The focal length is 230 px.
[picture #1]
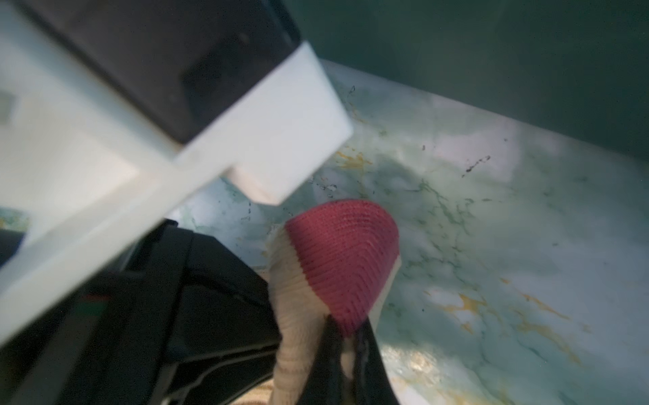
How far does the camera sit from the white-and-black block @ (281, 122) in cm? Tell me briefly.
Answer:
Roughly 4.7 centimetres.
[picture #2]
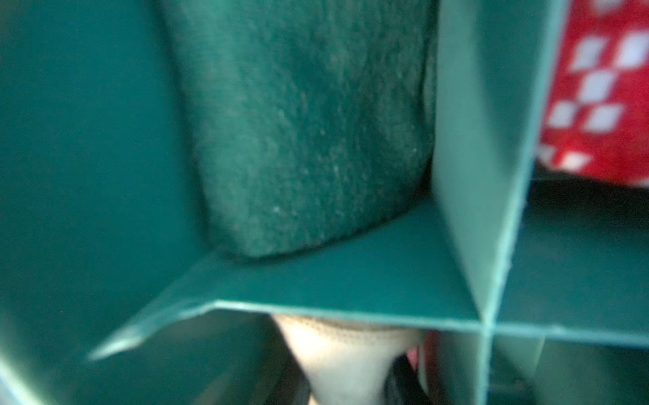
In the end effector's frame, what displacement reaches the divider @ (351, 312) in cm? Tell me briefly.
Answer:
Estimate: 0.2 centimetres right, 5.6 centimetres up and 3.8 centimetres back.
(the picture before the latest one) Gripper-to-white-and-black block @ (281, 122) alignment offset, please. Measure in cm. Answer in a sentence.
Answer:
Correction is 1.2 centimetres left and 7.9 centimetres up.
